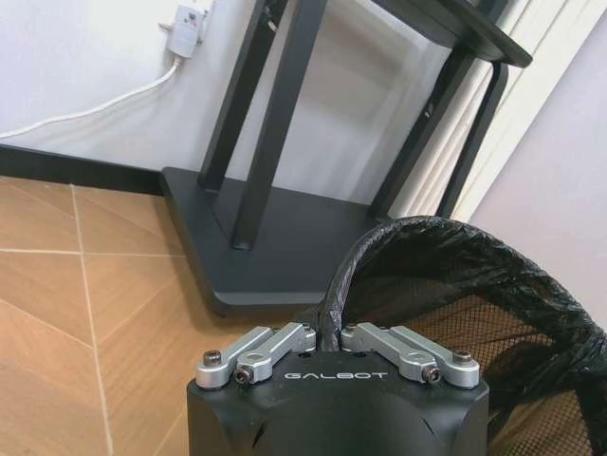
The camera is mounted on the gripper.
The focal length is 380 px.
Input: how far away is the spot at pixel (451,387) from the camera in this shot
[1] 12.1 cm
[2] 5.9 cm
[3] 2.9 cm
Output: 1
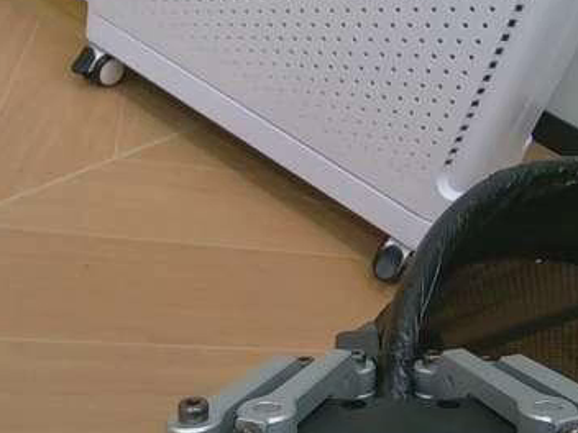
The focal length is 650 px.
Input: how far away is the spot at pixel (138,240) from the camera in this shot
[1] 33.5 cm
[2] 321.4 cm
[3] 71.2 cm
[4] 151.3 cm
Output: 3
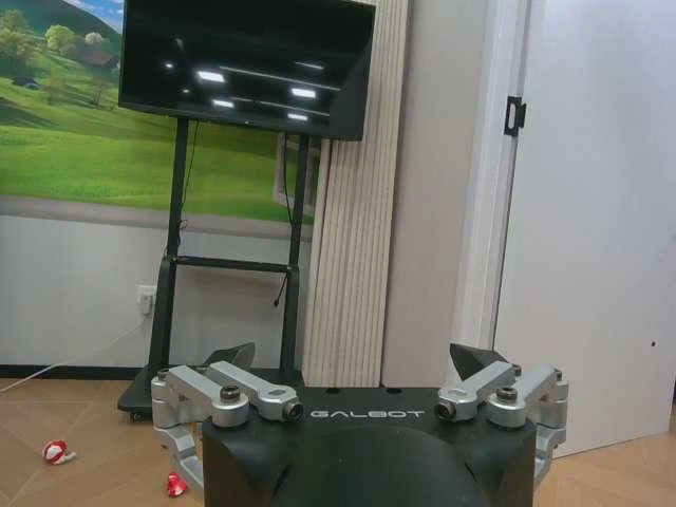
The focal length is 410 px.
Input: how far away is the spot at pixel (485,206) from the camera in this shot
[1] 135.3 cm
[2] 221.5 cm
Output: 1
